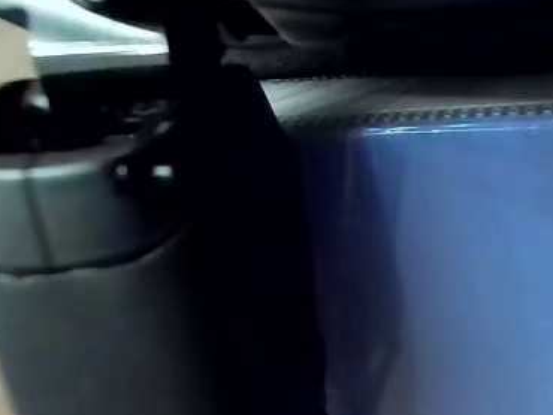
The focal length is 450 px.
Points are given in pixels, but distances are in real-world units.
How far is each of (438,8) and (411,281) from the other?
4.5 cm

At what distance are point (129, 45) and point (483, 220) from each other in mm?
56

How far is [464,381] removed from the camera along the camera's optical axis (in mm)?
84

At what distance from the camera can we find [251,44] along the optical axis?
71 mm

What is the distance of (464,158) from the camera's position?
0.067 meters

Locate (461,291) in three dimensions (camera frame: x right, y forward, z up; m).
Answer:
(0.033, 0.076, -0.015)

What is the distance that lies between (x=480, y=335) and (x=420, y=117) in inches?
1.66

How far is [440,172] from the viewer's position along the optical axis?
0.225 feet

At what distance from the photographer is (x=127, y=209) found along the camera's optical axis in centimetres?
5.1

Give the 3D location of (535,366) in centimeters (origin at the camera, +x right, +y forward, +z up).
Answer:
(4.8, 7.9, -3.0)

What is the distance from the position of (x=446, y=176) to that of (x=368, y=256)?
0.019 m

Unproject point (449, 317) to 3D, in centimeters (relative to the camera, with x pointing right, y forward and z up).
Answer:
(3.1, 7.9, -2.0)

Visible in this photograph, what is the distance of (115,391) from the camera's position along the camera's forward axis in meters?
0.058

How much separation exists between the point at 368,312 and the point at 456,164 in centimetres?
3.2

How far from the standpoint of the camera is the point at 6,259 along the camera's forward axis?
0.184ft

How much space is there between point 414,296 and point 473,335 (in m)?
0.014

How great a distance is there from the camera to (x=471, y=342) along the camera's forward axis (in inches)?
3.15

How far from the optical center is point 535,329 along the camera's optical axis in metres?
0.076
